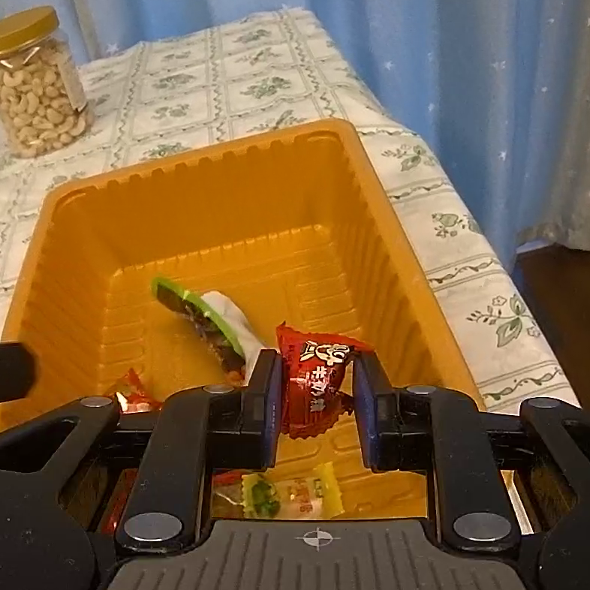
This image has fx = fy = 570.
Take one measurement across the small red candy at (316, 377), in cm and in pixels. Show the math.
True size ≈ 2.9 cm
Endpoints: (305, 439), (325, 332)
Size in the image = sqrt((325 - 305)^2 + (439 - 332)^2) = 109 px
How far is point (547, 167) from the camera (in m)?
1.218
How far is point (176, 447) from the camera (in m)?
0.075
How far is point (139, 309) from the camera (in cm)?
35.2
